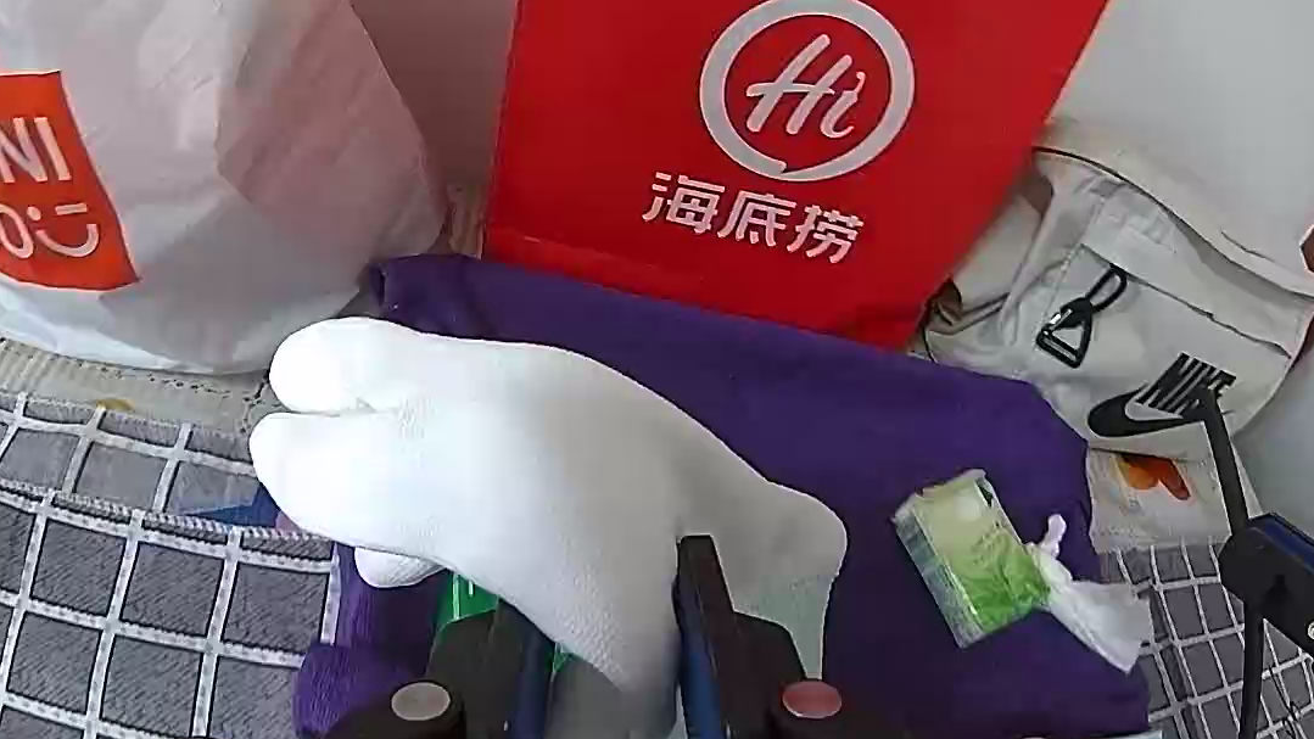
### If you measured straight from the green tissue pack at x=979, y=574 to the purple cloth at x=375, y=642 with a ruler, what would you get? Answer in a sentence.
It's about 252 mm.

